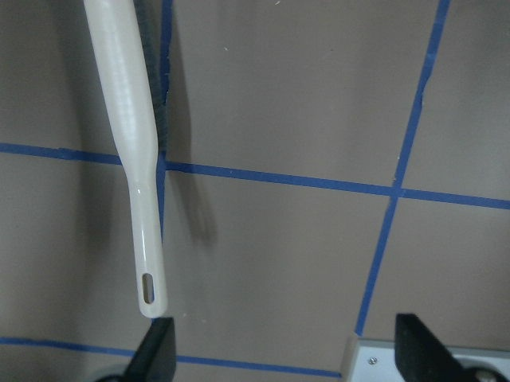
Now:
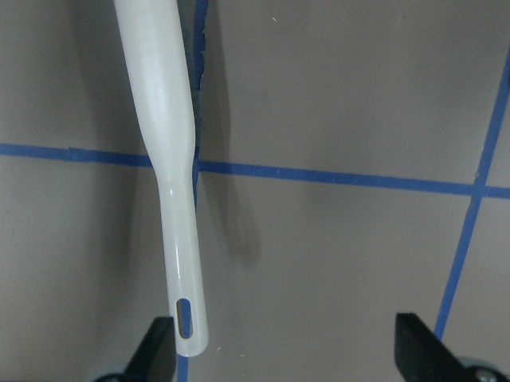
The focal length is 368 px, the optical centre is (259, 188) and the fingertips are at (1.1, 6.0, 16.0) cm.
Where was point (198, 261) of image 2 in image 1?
[159, 245]
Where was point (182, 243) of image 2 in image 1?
[147, 231]
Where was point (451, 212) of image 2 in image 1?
[373, 209]
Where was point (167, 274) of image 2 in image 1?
[135, 254]
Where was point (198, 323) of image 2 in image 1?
[159, 292]
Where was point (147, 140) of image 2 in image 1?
[119, 149]
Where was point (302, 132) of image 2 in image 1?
[250, 140]
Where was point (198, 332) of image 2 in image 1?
[158, 299]
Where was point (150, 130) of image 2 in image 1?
[121, 141]
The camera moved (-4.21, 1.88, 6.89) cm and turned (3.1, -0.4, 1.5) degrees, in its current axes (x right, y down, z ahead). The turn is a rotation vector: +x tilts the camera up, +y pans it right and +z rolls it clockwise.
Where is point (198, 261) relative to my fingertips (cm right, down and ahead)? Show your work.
In image 1: (159, 245)
Lens distortion: small
With the camera's turn undone = (159, 245) rotated by (-3.1, 0.4, -1.5) degrees = (163, 268)
Parallax in x = 163 - 198 = -35 px
Pixels from centre = 163 - 259 = -96 px
Depth = (focal length * move right - pixels from centre * move ahead) / parallax = (368 * (-4.21) - (-96) * 6.89) / (-35) = (-1549.28 - (-661.44)) / (-35) = -887.84 / (-35) = 25.4 cm
Right of the camera = (x - centre x) * depth / focal length = (198 - 259) * 25.4 / 368 = -4.2 cm
Down from the camera = (y - centre y) * depth / focal length = (261 - 188) * 25.4 / 368 = 5.0 cm
Offset = (right, down, depth) - fingertips = (-4.2, 5.0, 25.4) - (1.1, 6.0, 16.0) = (-5.3, -1.0, 9.4) cm
Between the fingers? no
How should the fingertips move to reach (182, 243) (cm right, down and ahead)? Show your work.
In image 1: (147, 231)
Lens distortion: small
With the camera's turn undone = (147, 231) rotated by (-3.1, 0.4, -1.5) degrees = (150, 254)
Parallax in x = 150 - 182 = -32 px
Pixels from centre = 150 - 259 = -109 px
Depth = (focal length * move right - pixels from centre * move ahead) / parallax = (368 * (-4.21) - (-109) * 6.89) / (-32) = (-1549.28 - (-751.01)) / (-32) = -798.27 / (-32) = 24.9 cm
Right of the camera = (x - centre x) * depth / focal length = (182 - 259) * 24.9 / 368 = -5.2 cm
Down from the camera = (y - centre y) * depth / focal length = (243 - 188) * 24.9 / 368 = 3.7 cm
Offset = (right, down, depth) - fingertips = (-5.2, 3.7, 24.9) - (1.1, 6.0, 16.0) = (-6.3, -2.3, 8.9) cm
Between the fingers? no
